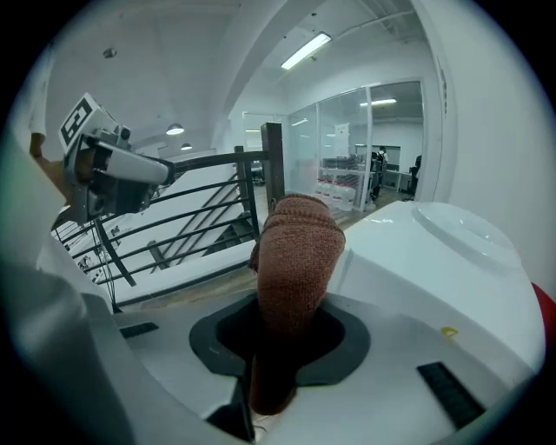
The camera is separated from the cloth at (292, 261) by 2.8 in.
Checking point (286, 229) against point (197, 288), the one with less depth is point (286, 229).
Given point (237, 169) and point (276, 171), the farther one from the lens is point (237, 169).
